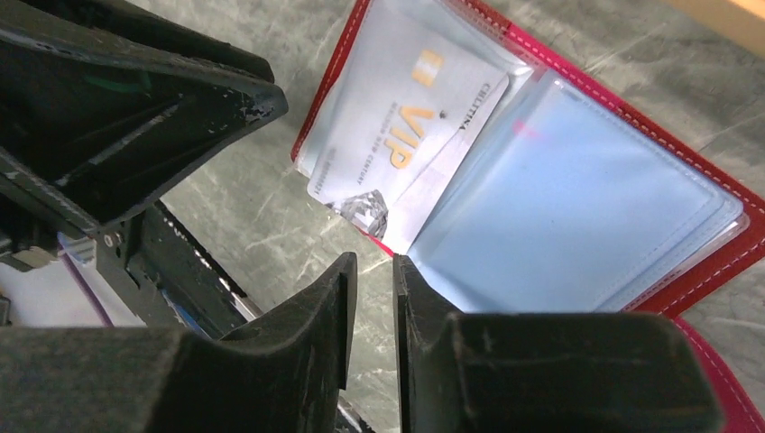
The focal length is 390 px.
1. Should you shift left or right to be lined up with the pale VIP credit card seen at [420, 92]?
right
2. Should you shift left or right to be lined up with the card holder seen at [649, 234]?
right
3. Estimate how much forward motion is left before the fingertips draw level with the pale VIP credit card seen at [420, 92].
0.044 m
